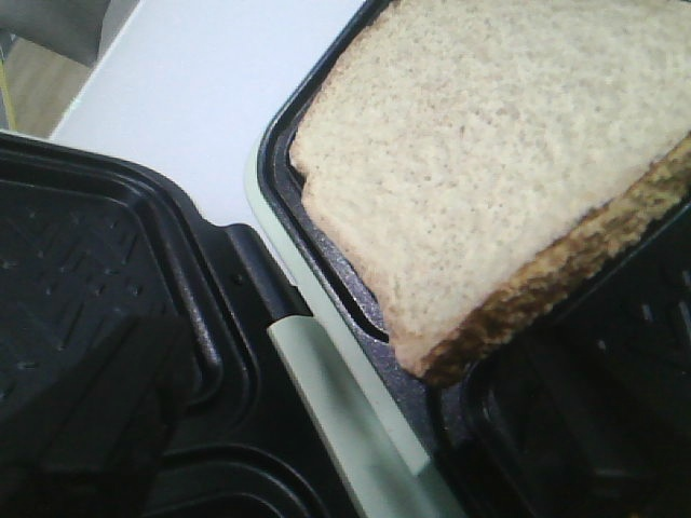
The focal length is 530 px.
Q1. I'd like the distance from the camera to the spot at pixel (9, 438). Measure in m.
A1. Close to 0.072 metres.

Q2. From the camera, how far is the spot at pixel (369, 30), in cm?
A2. Roughly 20.1 centimetres.

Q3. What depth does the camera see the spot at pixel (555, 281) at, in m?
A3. It's 0.130 metres away.

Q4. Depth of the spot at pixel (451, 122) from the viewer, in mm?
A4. It's roughly 163 millimetres from the lens.

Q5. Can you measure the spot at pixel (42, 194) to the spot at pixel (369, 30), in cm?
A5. Approximately 12.7 centimetres.

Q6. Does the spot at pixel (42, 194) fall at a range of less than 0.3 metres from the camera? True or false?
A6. True

